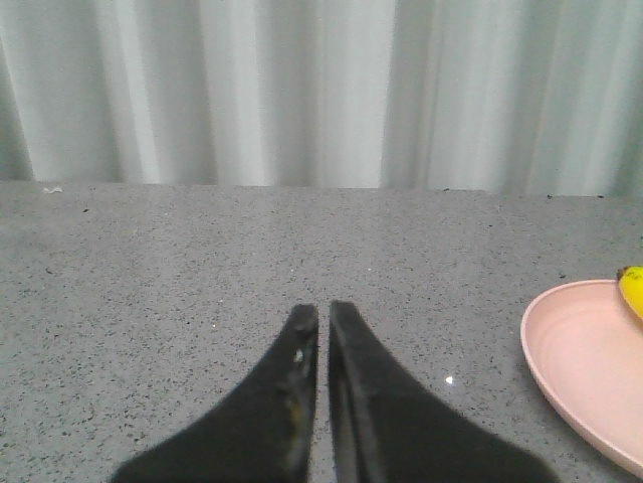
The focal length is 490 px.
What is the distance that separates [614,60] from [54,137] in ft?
2.30

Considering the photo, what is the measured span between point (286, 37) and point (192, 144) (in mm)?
188

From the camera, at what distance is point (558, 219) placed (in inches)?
23.20

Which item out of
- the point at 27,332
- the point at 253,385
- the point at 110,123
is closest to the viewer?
the point at 253,385

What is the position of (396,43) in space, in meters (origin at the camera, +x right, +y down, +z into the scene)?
(0.088, -0.210, 0.589)

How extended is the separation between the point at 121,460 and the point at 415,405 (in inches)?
10.88

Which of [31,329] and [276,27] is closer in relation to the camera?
[31,329]

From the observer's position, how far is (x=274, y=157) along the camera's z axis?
0.67 metres

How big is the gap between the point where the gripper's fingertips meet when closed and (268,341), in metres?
0.28

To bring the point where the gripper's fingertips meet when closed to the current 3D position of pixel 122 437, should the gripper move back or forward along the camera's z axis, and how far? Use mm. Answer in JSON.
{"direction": "forward", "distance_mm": 186}

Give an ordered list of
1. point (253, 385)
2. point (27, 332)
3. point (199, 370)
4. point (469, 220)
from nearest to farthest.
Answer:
point (253, 385) < point (199, 370) < point (27, 332) < point (469, 220)

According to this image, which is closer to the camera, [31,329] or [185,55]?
[31,329]

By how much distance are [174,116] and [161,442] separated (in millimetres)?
445

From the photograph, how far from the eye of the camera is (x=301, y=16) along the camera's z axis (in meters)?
0.58

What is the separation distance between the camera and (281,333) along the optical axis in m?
0.09

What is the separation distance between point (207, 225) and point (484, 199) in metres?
0.35

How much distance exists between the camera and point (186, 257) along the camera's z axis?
50.0cm

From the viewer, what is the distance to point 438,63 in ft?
1.95

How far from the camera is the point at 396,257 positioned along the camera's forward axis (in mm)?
505

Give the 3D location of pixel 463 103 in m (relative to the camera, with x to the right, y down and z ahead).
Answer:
(0.175, -0.146, 0.614)

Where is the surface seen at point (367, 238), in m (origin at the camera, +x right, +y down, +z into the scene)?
(0.049, 0.019, 0.541)

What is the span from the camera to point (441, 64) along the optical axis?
23.46 inches

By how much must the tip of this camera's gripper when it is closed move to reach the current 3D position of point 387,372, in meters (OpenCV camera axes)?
(0.011, -0.009, -0.036)

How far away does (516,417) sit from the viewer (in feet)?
1.05

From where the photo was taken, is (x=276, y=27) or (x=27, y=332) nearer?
(x=27, y=332)

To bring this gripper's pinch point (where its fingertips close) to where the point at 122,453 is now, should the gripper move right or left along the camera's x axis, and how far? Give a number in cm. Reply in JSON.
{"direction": "left", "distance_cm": 11.6}
